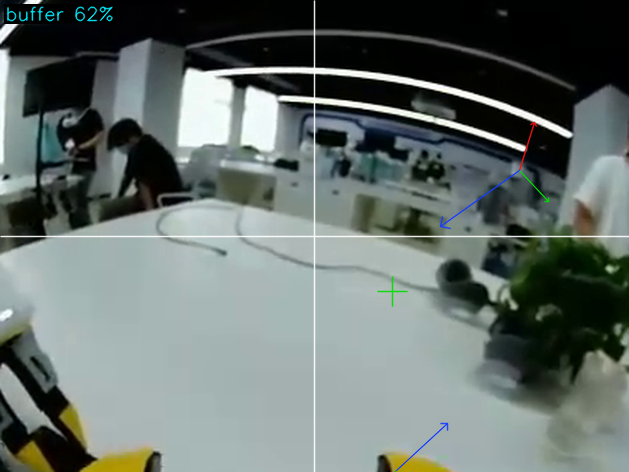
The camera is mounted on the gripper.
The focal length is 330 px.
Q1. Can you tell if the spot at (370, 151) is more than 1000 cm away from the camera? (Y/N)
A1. N

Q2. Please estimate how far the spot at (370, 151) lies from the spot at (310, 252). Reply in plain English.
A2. About 501.8 cm.

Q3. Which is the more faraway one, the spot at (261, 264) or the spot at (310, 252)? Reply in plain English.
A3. The spot at (310, 252) is further away.

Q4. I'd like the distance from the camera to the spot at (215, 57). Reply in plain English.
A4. Around 443.9 cm.

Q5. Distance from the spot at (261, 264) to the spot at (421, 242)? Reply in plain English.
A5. About 414.5 cm, straight-line.

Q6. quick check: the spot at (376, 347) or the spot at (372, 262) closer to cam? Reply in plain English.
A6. Pretty sure it's the spot at (376, 347).

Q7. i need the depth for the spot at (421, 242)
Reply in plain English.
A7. I'd say 452.9 cm.

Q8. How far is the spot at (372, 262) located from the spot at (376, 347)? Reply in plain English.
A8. About 42.3 cm apart.

